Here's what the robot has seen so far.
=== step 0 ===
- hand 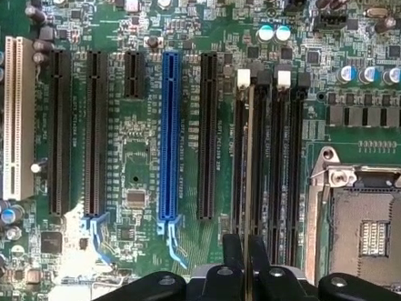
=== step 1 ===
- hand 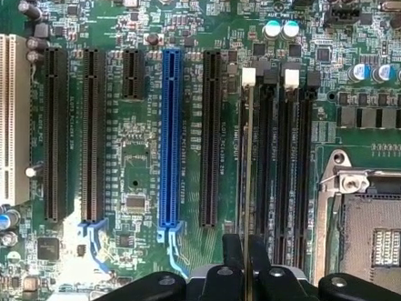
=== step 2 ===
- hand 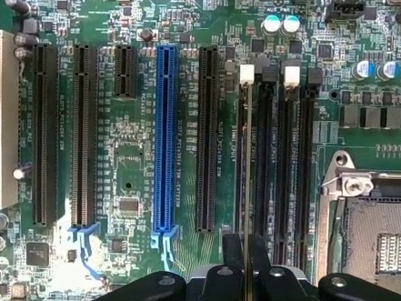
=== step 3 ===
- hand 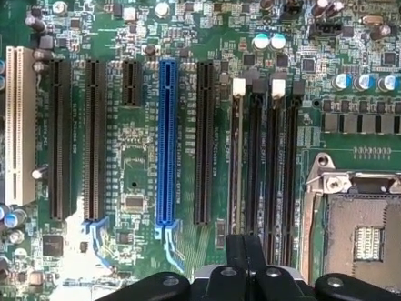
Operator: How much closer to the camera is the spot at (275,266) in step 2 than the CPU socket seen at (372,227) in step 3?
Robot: 8.4 cm.
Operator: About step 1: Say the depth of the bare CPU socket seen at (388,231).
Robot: 18.6 cm.
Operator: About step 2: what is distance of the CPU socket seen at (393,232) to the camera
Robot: 17.7 cm.
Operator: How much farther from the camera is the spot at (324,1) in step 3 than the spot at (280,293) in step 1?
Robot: 8.8 cm.
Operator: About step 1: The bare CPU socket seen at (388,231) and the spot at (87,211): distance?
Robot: 15.8 cm.
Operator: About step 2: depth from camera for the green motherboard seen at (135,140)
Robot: 18.4 cm.
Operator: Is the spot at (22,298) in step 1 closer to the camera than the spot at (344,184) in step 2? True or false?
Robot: False.
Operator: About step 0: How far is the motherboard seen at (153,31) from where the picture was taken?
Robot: 19.8 cm.
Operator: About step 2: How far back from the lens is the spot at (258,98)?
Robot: 17.3 cm.
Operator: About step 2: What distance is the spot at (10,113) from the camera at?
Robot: 17.8 cm.
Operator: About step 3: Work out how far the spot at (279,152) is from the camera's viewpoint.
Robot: 20.0 cm.
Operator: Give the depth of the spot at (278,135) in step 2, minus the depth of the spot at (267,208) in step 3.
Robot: -2.7 cm.
